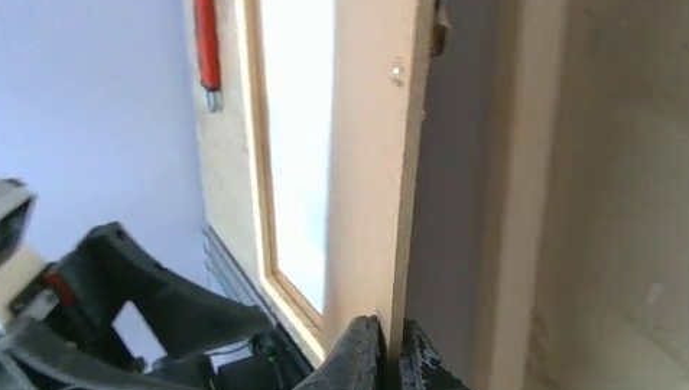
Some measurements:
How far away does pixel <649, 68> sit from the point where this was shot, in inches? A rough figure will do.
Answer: About 8 in.
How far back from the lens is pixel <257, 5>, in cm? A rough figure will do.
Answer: About 51 cm.
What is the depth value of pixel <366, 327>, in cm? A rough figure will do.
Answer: About 13 cm.
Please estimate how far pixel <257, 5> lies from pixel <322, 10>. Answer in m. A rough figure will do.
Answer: About 0.12 m.
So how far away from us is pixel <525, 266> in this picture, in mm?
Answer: About 277 mm.
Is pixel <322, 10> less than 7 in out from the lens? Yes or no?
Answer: No.
